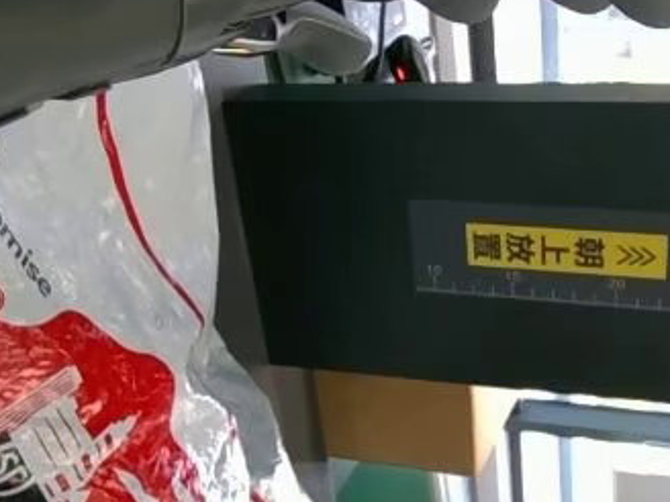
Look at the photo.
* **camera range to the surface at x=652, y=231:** 37.2 cm
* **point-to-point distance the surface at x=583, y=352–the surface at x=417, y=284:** 8.7 cm
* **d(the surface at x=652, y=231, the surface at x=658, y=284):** 2.6 cm
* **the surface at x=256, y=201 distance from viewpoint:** 46.2 cm
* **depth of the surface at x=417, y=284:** 43.7 cm
